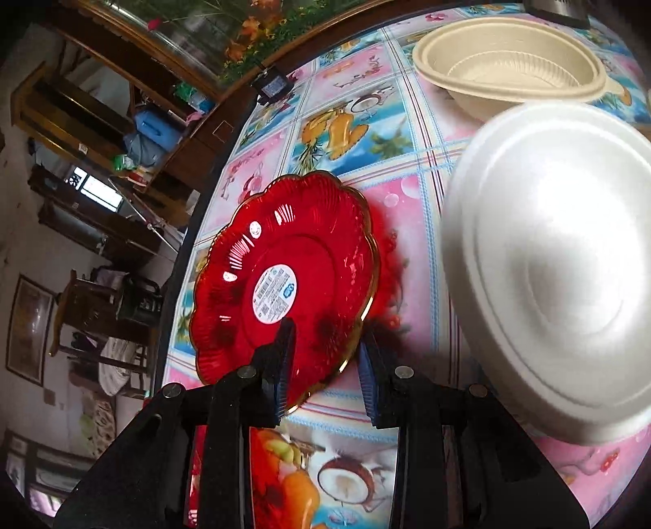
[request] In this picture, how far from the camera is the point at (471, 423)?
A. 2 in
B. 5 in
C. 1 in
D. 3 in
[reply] A.
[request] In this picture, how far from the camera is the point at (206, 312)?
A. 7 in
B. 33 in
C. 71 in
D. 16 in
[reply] A.
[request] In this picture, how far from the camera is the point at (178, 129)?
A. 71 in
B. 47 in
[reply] B.
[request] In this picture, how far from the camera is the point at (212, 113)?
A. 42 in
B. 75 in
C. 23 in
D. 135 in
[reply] A.
